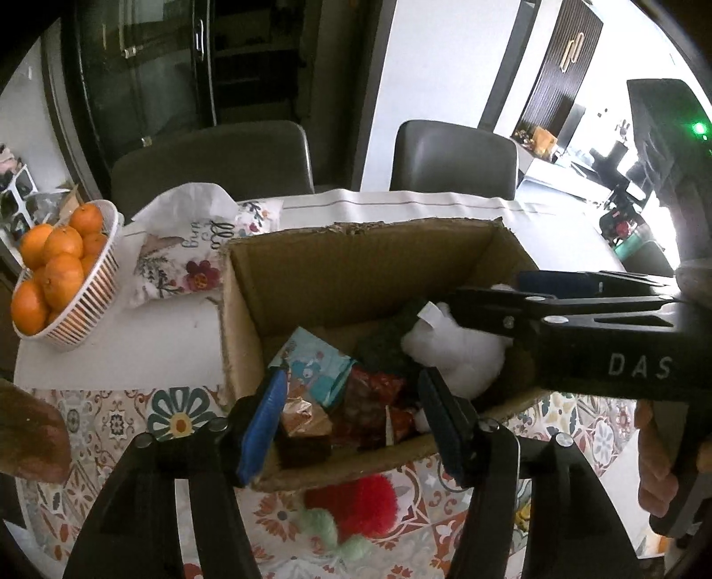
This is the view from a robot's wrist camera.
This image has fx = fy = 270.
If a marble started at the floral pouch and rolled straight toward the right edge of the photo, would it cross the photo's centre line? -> yes
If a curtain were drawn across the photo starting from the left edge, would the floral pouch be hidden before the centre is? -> yes
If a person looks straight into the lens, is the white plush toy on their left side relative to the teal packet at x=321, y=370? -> yes
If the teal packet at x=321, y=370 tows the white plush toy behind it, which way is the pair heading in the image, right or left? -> left
